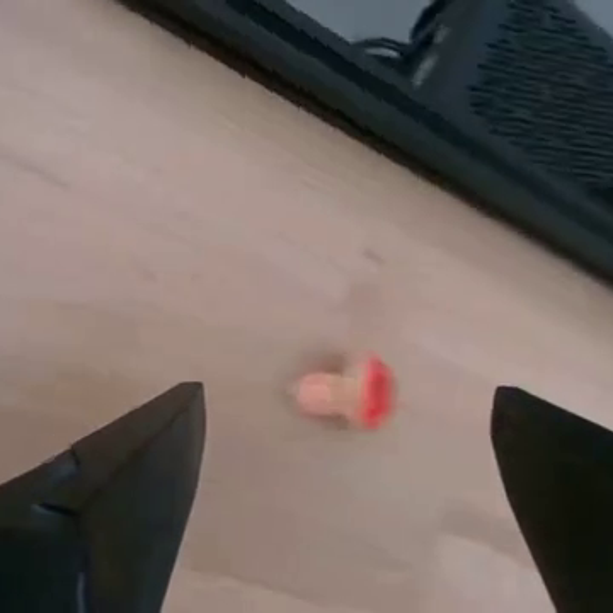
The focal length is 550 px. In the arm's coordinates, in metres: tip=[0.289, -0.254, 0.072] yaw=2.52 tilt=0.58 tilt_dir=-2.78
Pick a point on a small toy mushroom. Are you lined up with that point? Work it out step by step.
Small toy mushroom: at (346, 394)
Where the gripper would land: (252, 389)
Gap right in the image ~ 0.032 m
Gap up in the image ~ -0.002 m
Image right, in the arm's axes = (cos(yaw), sin(yaw)) = (cos(2.52), sin(2.52)) = (-0.813, 0.582)
Image up, in the arm's axes = (-sin(yaw), cos(yaw)) = (-0.582, -0.813)
Move = gap right * image right + gap up * image up = 0.032 * (-0.813, 0.582) + (-0.002) * (-0.582, -0.813) = (-0.025, 0.020) m
Goal = tip + move = (0.289, -0.254) + (-0.025, 0.020) = (0.264, -0.234) m
Length of the move = sqrt((-0.025)**2 + 0.020**2) = 0.032 m
Lined up (within 0.02 m)? 0.032 >= 0.02, so no
